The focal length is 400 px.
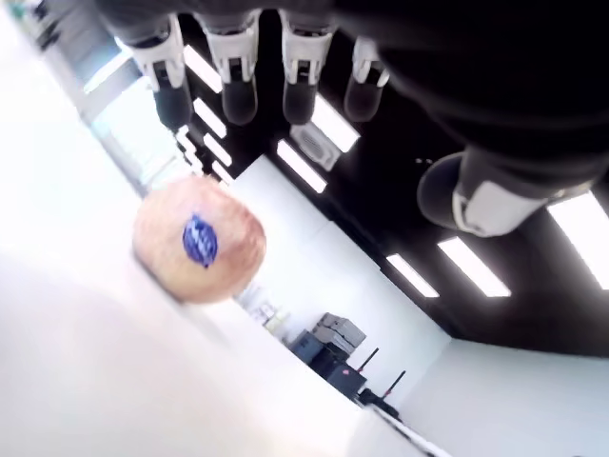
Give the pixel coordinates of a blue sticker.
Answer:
(199, 240)

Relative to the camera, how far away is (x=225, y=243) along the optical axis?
0.23 metres

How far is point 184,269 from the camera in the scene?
9.04 inches

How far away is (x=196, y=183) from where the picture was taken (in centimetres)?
24.5
